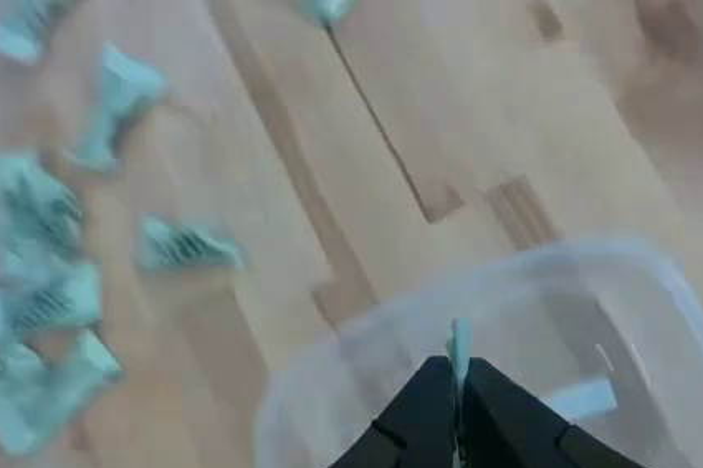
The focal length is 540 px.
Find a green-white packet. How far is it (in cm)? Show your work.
Pixel: (131, 81)
Edges: (100, 171), (138, 61)
Apparent size = √((138 − 100)² + (171 − 61)²) = 116 px
Actual size ≈ 5.3 cm
Depth = focal length × actual size / apparent size = 540 × 5.3 / 116 = 24.7 cm
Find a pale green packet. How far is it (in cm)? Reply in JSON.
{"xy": [28, 414], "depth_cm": 23.2}
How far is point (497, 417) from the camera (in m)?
0.08
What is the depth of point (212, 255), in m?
0.23
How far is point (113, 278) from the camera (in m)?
0.24
